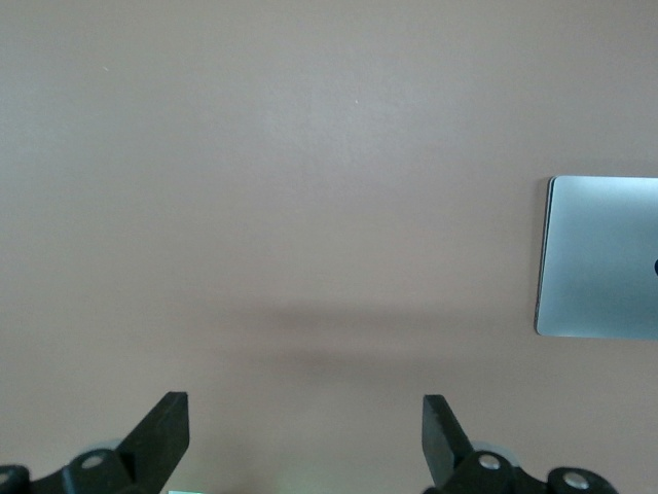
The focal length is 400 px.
Q: In this picture, how far from the camera is the point at (x=179, y=64)?
A: 50.7 cm
Q: What is the distance between the camera and the point at (x=134, y=32)?
A: 50.4 cm
Q: What is the depth value of the point at (x=207, y=295)?
A: 54.5 cm
Q: How far is the point at (x=361, y=208) from me, looking through this camera?
A: 52.1 cm
